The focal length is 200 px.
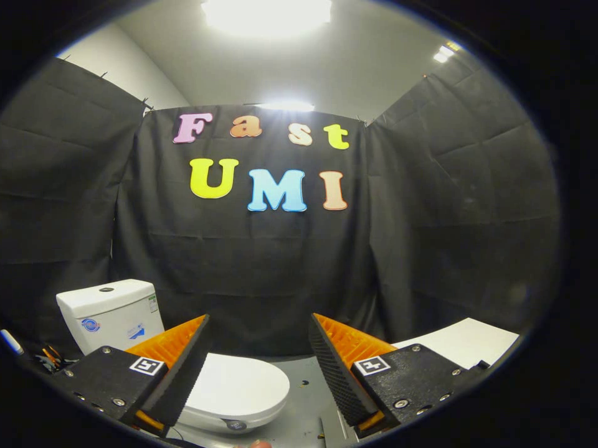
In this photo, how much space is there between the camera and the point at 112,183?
2.821 ft

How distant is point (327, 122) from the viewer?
135.2 cm

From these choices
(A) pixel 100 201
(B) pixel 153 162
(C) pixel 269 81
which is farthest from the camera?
(C) pixel 269 81

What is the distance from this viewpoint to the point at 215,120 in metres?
1.177

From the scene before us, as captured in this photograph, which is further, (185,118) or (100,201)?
(185,118)

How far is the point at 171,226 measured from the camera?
1.047 metres

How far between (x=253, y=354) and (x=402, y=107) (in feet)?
7.473

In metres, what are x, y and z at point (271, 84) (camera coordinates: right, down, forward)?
(-0.252, -2.071, 1.947)

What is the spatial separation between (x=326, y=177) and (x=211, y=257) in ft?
3.044

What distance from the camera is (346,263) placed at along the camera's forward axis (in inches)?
48.99

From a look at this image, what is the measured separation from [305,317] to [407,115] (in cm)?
170.2

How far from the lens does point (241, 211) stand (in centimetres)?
115.8

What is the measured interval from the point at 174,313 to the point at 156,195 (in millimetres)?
912

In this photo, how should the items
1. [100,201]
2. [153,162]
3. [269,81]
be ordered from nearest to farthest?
[100,201]
[153,162]
[269,81]

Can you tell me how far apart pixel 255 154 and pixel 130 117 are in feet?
3.562

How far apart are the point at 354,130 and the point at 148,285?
1.717 m

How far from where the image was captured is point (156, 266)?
1.002 metres

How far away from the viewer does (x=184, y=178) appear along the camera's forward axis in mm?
1092

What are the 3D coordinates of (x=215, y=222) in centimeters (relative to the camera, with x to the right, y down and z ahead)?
(-49.4, -1.2, 112.0)

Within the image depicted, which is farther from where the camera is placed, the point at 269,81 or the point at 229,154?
the point at 269,81

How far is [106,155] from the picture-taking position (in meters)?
0.756

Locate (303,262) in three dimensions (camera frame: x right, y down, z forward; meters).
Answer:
(0.032, 0.269, 1.200)

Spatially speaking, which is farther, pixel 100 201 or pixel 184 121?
pixel 184 121
